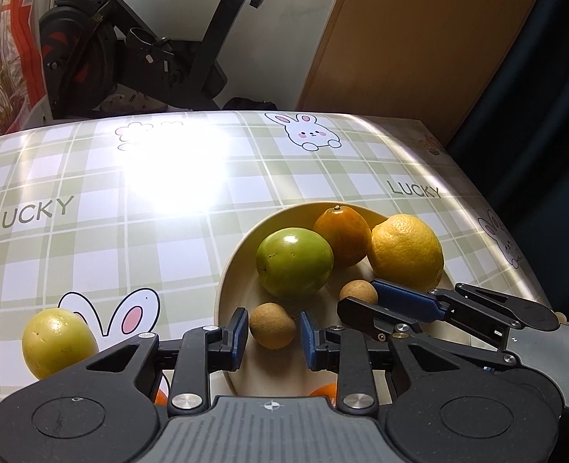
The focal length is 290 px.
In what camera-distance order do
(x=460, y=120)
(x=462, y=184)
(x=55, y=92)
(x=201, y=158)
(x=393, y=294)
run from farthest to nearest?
1. (x=55, y=92)
2. (x=460, y=120)
3. (x=462, y=184)
4. (x=201, y=158)
5. (x=393, y=294)

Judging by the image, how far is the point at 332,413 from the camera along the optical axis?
5.6cm

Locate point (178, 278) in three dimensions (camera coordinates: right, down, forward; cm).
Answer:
(-7.0, 3.1, 18.2)

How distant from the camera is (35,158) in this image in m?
0.203

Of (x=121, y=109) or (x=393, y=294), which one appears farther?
(x=121, y=109)

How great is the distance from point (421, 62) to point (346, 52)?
13.3 centimetres

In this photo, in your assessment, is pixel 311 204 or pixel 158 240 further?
pixel 311 204

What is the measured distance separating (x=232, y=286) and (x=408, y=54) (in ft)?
1.547

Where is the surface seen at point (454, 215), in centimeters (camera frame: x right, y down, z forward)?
(21.4, -2.2, 32.1)

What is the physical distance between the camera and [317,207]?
219 millimetres

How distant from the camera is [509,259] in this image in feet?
1.015

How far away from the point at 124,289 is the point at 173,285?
34mm

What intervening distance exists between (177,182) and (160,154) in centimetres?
4.2

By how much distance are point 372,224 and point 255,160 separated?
12.5 centimetres

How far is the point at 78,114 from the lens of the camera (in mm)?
842

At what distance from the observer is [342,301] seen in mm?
174

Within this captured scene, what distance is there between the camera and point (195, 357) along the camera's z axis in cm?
8.0

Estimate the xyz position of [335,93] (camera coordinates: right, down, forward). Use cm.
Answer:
(9.5, -25.2, 48.6)

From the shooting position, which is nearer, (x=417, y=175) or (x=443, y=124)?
(x=417, y=175)

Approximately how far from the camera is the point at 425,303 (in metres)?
0.168

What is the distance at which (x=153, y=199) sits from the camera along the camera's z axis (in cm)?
21.5

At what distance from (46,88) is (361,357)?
3.837 ft

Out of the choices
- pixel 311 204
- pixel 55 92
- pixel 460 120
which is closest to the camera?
pixel 311 204
